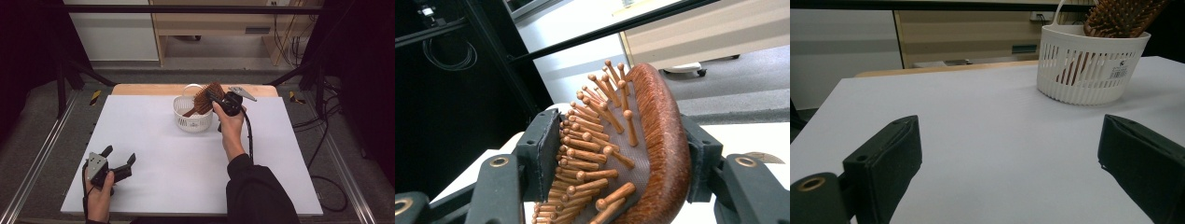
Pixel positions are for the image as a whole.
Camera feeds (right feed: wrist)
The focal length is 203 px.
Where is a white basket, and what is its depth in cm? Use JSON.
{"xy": [1088, 70], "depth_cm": 27.8}
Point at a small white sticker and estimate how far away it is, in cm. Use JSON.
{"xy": [1119, 72], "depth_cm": 28.4}
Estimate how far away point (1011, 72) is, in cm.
42.9
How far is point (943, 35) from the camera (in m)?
1.35
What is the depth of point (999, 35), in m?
1.48
